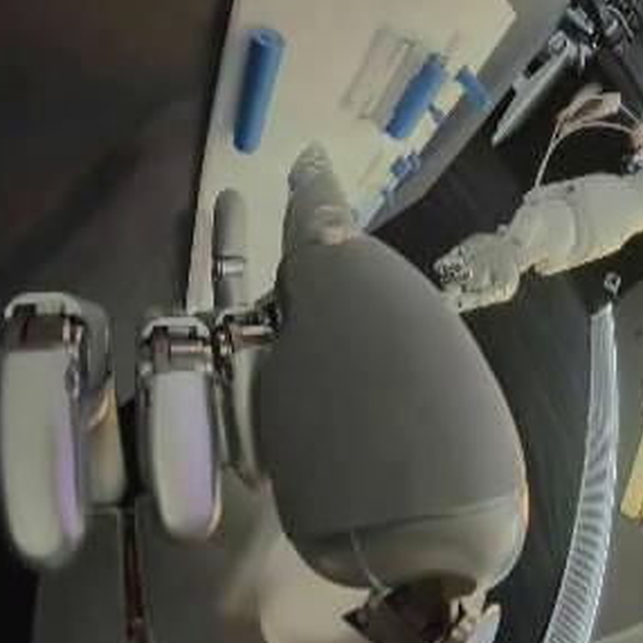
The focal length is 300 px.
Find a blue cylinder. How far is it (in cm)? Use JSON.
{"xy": [264, 46], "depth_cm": 10.3}
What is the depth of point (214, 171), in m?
0.162
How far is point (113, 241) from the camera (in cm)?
14.5
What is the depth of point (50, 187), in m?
0.095
